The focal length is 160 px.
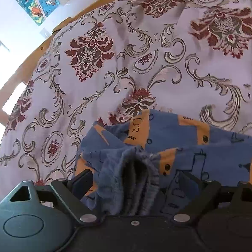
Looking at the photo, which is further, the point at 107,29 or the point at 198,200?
the point at 107,29

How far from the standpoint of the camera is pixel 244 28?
0.198m

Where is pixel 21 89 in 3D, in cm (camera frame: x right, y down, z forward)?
(-42.0, -15.2, 52.6)

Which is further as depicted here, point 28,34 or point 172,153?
point 28,34

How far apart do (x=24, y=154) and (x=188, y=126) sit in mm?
363

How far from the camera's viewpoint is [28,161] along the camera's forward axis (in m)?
0.326

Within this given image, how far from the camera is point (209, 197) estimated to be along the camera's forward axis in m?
0.066

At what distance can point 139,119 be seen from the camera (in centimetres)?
25.4

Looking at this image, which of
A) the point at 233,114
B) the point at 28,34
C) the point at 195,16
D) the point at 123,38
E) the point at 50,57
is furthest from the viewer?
the point at 28,34

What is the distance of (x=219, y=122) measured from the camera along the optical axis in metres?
0.180

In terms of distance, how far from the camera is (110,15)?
1.314ft

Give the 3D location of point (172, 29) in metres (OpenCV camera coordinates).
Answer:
(0.112, -0.244, 0.335)

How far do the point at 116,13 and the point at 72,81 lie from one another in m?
0.254

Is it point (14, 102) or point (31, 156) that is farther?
point (14, 102)

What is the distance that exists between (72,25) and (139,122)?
47.9cm

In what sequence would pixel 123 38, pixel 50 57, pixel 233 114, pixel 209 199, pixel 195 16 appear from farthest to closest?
pixel 50 57 → pixel 123 38 → pixel 195 16 → pixel 233 114 → pixel 209 199

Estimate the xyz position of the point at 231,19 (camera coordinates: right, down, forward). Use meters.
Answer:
(0.209, -0.223, 0.216)

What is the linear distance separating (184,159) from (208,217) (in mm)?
132

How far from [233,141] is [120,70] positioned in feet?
0.938

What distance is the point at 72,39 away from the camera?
430 mm

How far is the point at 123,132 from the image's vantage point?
0.258 m

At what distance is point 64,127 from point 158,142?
0.806 ft

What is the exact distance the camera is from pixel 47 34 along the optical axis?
2.506ft
